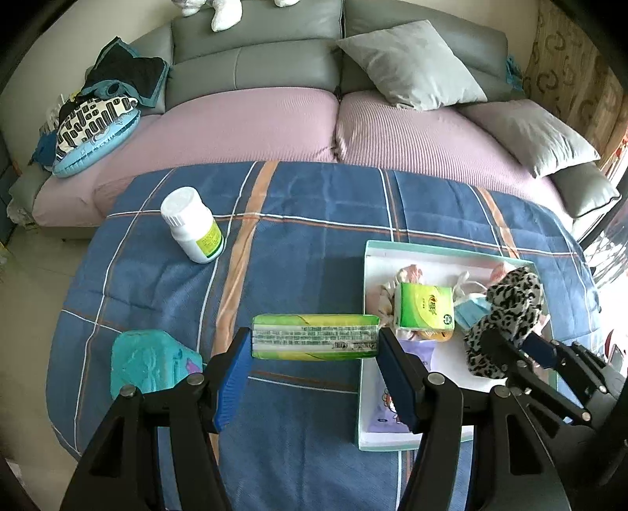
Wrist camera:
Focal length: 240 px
Input: i need the depth for point column 258, row 84
Give it in inches.
Output: around 27.4 in
Input: Which has more distance from the camera: point column 149, row 267 or point column 397, row 328?
Output: point column 149, row 267
Input: How far is point column 327, row 328 from me, looking through this camera (inches)?
Output: around 4.3 in
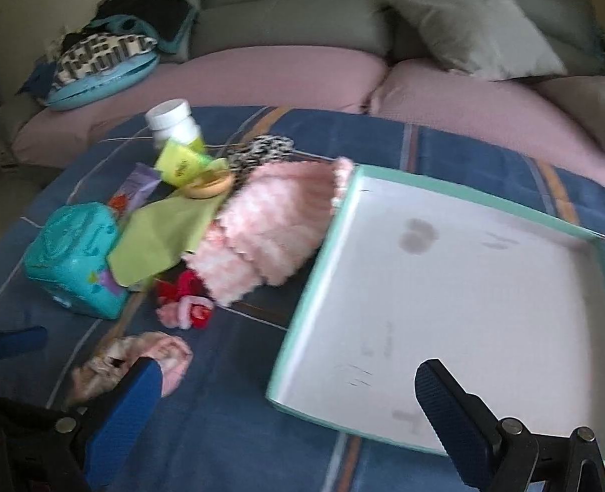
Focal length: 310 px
Input: i need the depth for point column 364, row 317
Give it in inches.
Output: around 8.5 in
Input: Which has more distance from the camera: point column 311, row 395 or point column 398, row 313?
Output: point column 398, row 313
Input: How far is point column 388, row 53 from me, looking through this camera (inches)?
Output: around 32.9 in
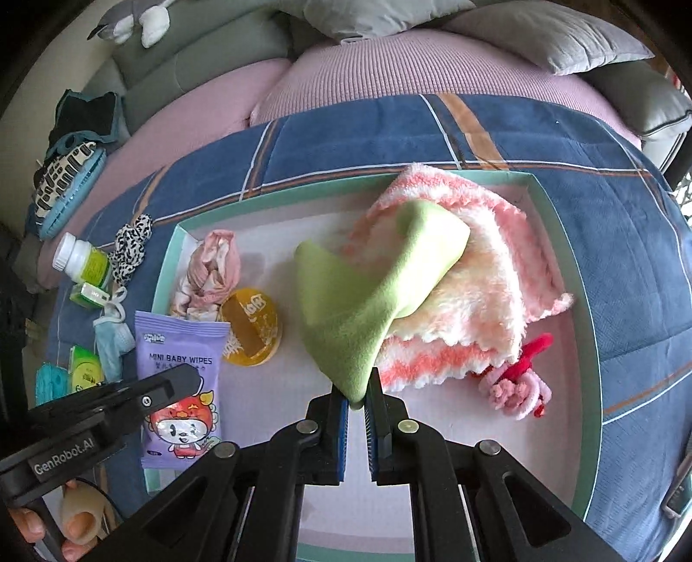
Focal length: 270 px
Input: i need the depth for point column 187, row 318
Give it in inches.
Output: around 6.3 in
Input: Which has more distance from the camera: point column 537, row 249 or point column 312, row 203?
Output: point column 312, row 203
Input: How far is point column 202, row 286 from me, looking through this camera (inches)?
Output: around 6.3 in
